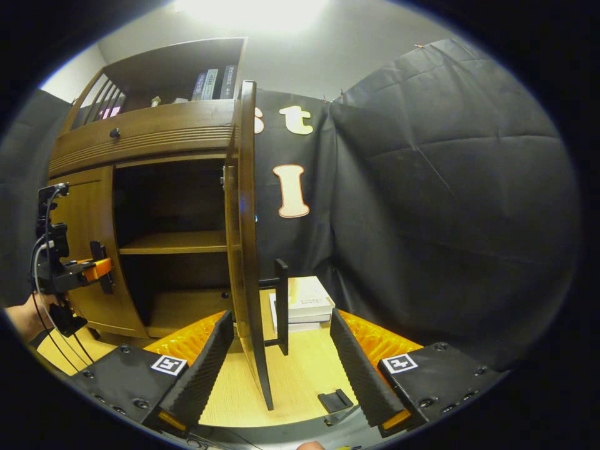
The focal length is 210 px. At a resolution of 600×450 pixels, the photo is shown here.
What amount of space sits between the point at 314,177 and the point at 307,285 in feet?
2.304

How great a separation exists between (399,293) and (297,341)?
0.446 metres

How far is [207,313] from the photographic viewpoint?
1.873 ft

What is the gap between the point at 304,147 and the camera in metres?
1.126

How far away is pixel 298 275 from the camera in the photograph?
3.832 ft

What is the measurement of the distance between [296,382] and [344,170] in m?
1.089

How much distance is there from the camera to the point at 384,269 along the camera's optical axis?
0.790 m

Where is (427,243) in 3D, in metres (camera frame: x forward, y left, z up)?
(0.598, -0.446, -0.069)

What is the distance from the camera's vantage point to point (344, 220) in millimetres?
1058

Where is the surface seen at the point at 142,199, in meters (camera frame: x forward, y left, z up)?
(0.633, 0.643, 0.128)

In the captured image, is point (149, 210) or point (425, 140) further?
point (149, 210)

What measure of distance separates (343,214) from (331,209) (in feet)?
0.383

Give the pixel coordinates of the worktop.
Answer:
(299, 387)

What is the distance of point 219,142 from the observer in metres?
0.366

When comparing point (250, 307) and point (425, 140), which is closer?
point (250, 307)

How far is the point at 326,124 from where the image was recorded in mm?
1186

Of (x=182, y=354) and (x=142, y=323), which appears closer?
(x=182, y=354)

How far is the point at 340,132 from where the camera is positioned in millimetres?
1074
